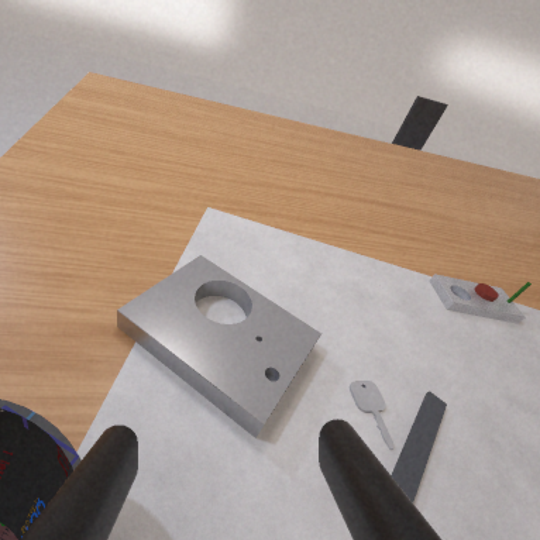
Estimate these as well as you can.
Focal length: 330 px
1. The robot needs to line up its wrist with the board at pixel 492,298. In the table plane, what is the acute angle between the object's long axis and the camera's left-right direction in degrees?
3
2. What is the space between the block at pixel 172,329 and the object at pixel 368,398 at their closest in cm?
4
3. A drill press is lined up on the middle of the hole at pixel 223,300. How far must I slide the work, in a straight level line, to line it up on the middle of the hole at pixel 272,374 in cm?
8
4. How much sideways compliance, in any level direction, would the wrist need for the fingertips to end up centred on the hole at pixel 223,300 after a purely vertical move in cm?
16
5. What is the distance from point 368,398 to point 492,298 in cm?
26
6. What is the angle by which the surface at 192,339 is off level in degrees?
0
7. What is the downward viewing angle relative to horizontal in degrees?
38
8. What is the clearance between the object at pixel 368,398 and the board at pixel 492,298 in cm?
18
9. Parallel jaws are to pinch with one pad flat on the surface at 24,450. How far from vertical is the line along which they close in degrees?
69
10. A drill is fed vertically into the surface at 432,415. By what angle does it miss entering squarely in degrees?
0
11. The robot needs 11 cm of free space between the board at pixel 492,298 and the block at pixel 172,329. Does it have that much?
yep
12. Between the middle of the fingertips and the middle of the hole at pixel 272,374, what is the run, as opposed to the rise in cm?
10
